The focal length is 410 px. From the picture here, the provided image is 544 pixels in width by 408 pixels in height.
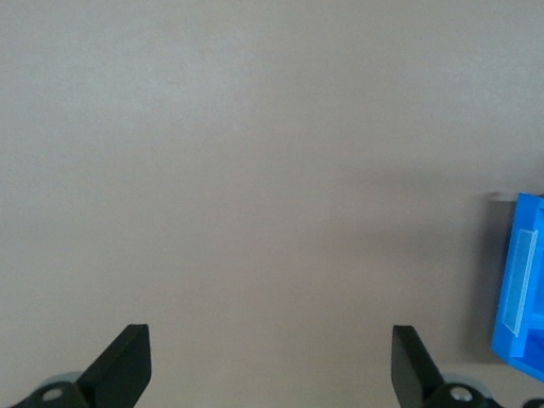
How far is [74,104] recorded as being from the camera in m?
0.611

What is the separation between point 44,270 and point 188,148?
12.03 inches

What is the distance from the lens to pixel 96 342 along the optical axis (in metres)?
0.687

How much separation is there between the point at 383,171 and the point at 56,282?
53.5 centimetres

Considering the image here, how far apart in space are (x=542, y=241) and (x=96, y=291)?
2.174ft

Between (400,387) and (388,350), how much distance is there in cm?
56.3

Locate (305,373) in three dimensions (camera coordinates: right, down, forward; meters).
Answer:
(0.055, 0.275, 0.670)

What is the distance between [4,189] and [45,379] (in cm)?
32.1

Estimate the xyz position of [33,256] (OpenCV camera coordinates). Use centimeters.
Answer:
(-37.1, 8.2, 66.4)

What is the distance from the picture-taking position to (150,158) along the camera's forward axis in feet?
2.029

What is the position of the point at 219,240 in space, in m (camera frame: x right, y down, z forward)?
(-0.079, 0.056, 0.636)

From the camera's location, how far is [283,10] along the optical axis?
56.2 cm

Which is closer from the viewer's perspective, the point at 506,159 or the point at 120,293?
the point at 506,159

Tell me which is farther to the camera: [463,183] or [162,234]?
[162,234]

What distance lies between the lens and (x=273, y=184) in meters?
0.611

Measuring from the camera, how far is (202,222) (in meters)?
0.632

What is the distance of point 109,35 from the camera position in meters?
0.587

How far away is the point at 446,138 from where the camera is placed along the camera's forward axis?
579 millimetres

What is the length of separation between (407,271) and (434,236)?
0.221 ft

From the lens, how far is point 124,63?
593 mm
